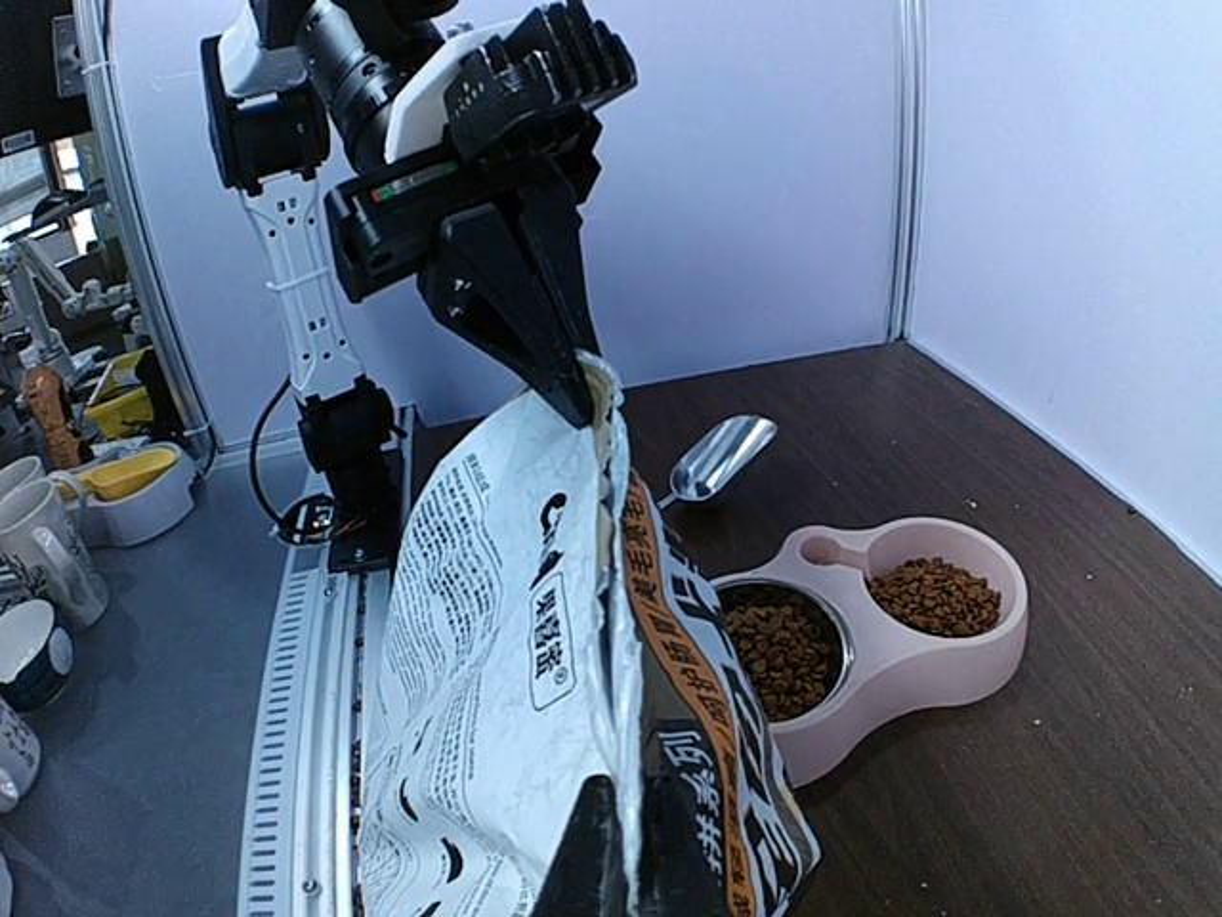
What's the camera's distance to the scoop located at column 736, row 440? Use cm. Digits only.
59.0
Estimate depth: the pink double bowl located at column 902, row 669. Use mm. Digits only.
371
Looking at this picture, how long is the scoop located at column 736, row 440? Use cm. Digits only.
11.4
